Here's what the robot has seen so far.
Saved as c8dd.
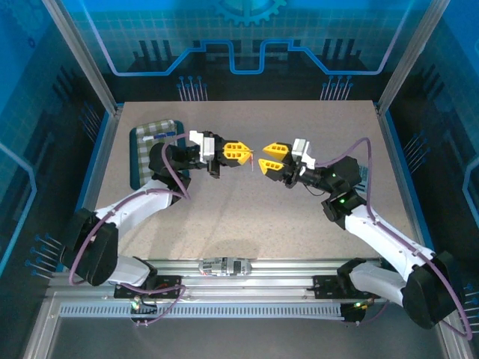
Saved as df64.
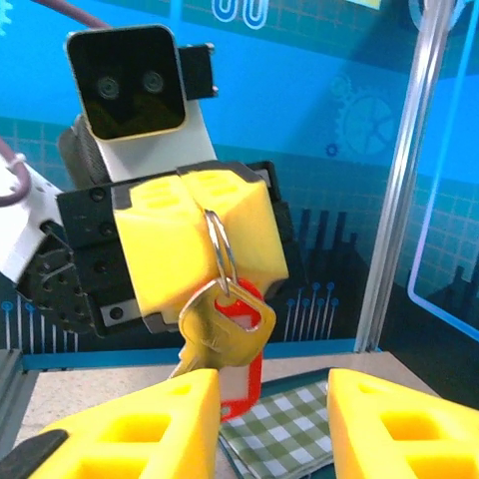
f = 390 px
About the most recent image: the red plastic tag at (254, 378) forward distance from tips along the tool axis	4 centimetres.
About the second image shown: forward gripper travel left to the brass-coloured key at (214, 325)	3 centimetres.
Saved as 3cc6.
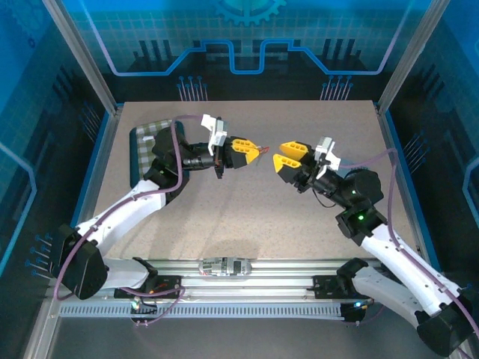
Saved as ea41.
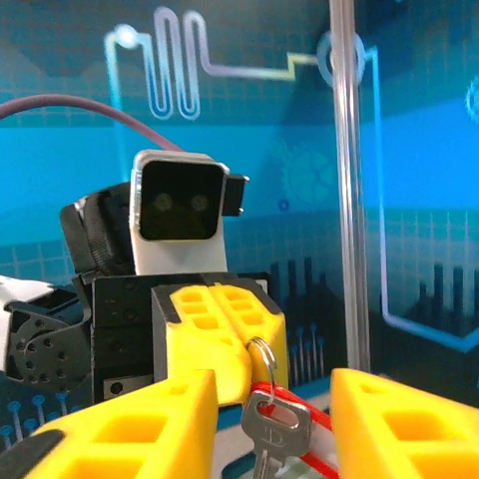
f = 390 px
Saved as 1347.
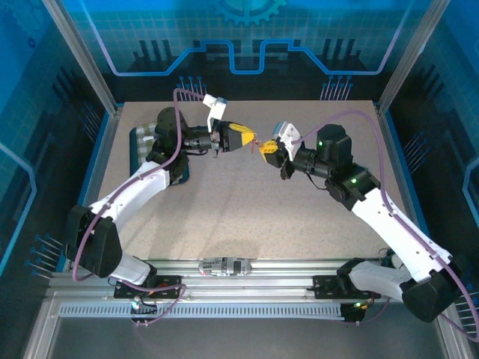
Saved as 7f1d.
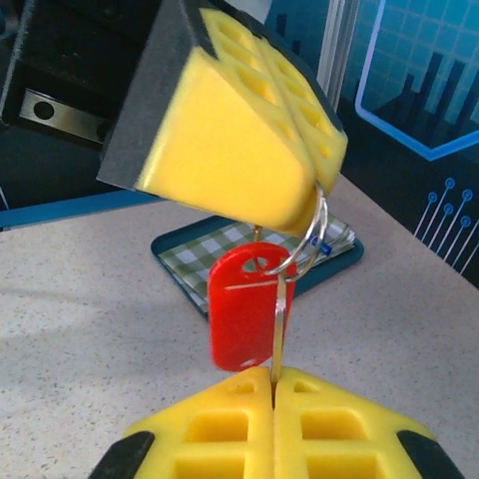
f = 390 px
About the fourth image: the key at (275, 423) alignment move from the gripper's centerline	Right by 0 centimetres, then down by 4 centimetres.
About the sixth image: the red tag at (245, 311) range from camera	10 centimetres.
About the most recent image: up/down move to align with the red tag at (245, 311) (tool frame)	Up by 1 centimetre.
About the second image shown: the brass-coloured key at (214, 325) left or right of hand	Left.
